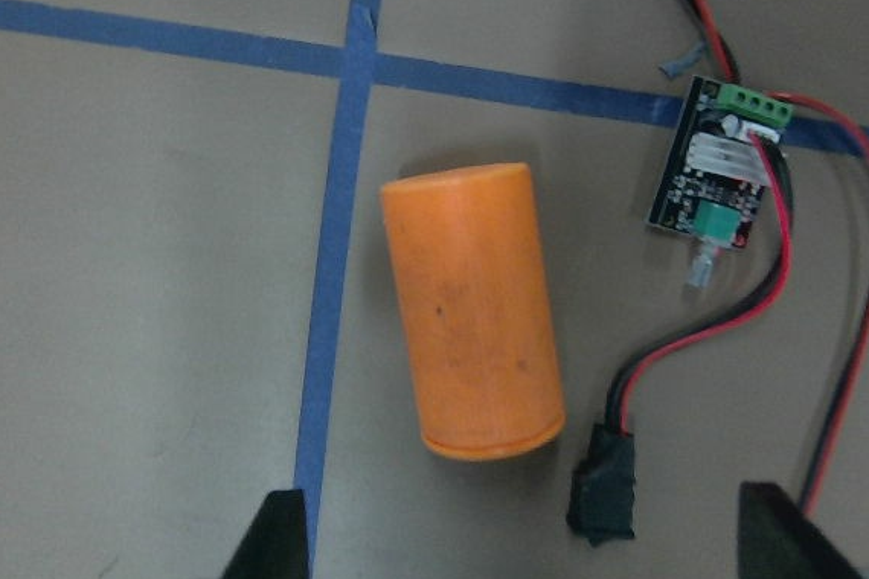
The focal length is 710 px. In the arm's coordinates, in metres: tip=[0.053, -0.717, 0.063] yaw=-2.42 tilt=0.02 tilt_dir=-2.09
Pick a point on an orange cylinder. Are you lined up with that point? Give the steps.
Orange cylinder: at (462, 226)
Where the gripper would land: (502, 430)
Gap right in the picture ≈ -0.011 m
Gap up in the picture ≈ 0.060 m
Picture right, in the arm's axes = (cos(yaw), sin(yaw)) = (cos(-2.42), sin(-2.42)) = (-0.751, -0.661)
Picture up, in the arm's axes = (-sin(yaw), cos(yaw)) = (0.661, -0.751)
Move = gap right * picture right + gap up * picture up = -0.011 * (-0.751, -0.661) + 0.060 * (0.661, -0.751) = (0.048, -0.038) m
Goal = tip + move = (0.053, -0.717) + (0.048, -0.038) = (0.101, -0.755) m
Length of the move = sqrt(0.048^2 + (-0.038)^2) = 0.061 m
Lined up (within 0.02 m)? 0.061 >= 0.02, so no
